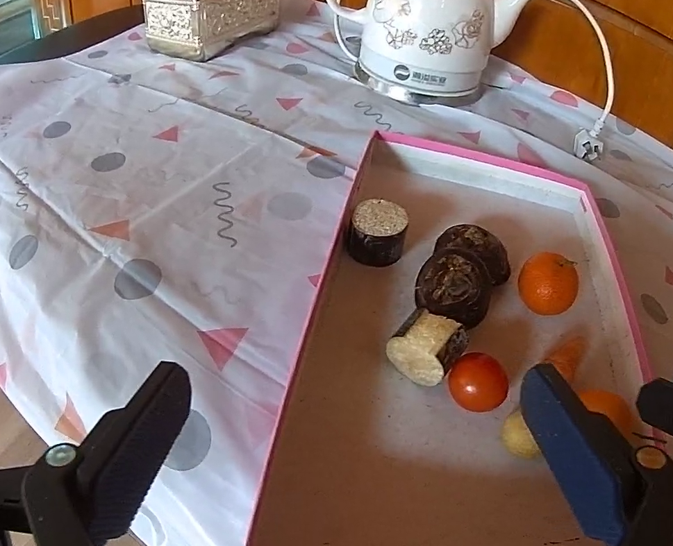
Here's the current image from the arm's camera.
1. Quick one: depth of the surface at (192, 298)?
That's 0.232 metres.
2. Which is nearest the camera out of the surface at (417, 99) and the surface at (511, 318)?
The nearer one is the surface at (511, 318).
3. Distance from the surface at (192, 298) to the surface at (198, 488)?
Somewhere around 0.106 metres.
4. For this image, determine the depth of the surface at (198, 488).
I'd say 0.169 metres.
